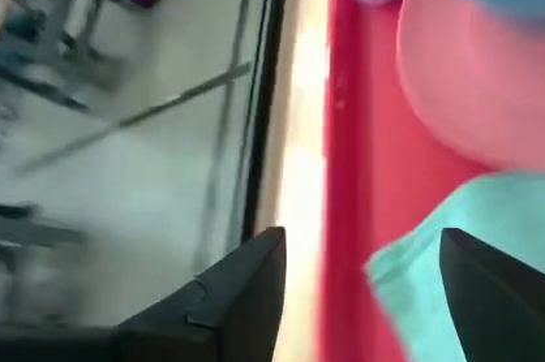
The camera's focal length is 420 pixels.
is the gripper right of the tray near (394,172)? no
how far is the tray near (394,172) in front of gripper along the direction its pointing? 0.191 m.
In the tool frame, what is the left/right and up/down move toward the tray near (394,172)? 0.035 m to the right / 0.046 m down.
